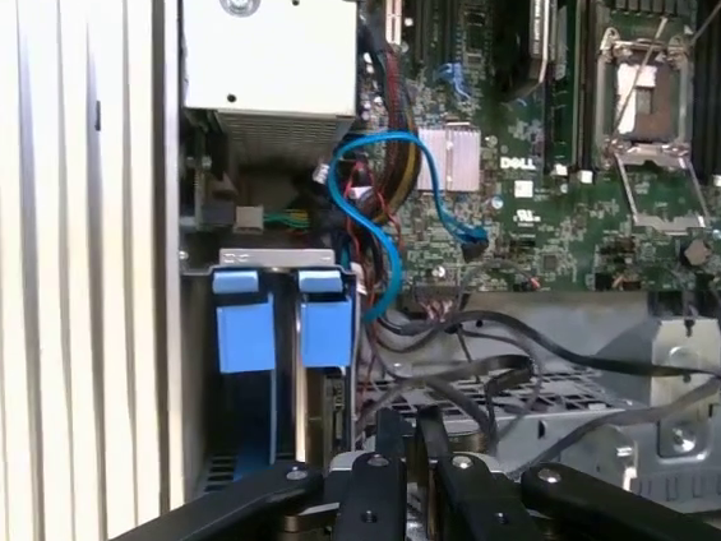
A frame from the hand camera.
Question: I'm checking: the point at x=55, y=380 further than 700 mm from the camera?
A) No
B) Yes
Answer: A)

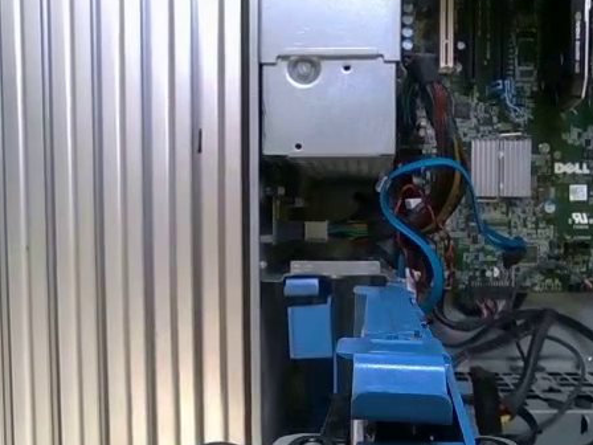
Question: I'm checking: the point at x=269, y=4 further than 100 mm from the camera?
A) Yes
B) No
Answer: A)

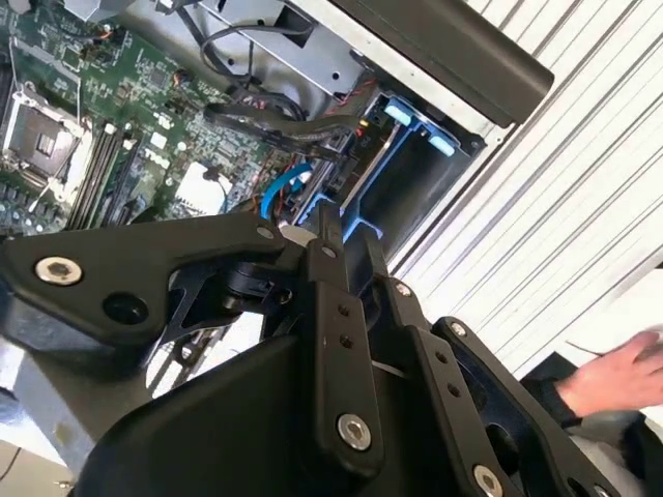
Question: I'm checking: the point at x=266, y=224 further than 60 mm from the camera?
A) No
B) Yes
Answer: B)

